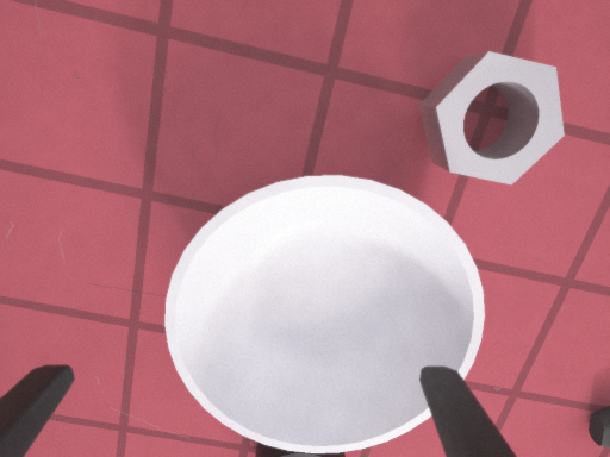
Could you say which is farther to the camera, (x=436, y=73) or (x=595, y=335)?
(x=595, y=335)

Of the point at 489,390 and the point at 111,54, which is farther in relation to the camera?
the point at 489,390

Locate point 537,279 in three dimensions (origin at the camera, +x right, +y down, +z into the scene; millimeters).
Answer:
(83, 18, 143)

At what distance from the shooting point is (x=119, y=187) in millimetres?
131

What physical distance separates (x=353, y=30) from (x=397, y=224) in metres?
0.058

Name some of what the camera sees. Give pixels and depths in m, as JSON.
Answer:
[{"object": "nut", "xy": [522, 125], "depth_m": 0.117}, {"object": "bowl", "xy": [322, 313], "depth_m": 0.142}]

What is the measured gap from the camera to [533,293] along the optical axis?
14.5 centimetres

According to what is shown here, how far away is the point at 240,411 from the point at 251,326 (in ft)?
0.089

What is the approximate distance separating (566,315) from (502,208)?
51 mm

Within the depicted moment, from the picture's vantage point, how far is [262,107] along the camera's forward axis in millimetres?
123

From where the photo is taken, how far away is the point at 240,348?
138 millimetres

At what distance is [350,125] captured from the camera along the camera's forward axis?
12.5cm

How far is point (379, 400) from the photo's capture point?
13.6 centimetres

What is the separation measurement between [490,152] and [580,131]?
3.3cm

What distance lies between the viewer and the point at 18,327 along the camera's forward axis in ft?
0.483

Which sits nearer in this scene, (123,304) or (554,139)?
(554,139)

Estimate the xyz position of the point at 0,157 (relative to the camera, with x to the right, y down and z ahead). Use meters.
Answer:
(-0.097, -0.023, 0.127)

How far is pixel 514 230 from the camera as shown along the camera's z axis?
13.7 centimetres
